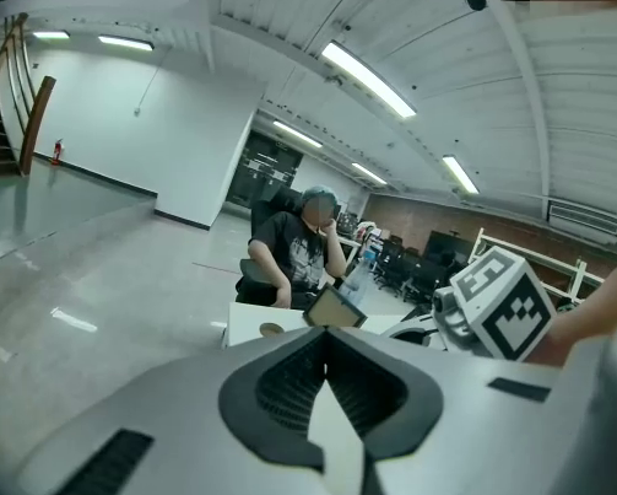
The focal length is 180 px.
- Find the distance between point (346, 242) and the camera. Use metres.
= 3.13
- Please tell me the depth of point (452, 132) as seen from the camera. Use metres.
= 1.95
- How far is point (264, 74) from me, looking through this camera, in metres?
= 2.39
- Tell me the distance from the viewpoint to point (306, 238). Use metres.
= 1.06
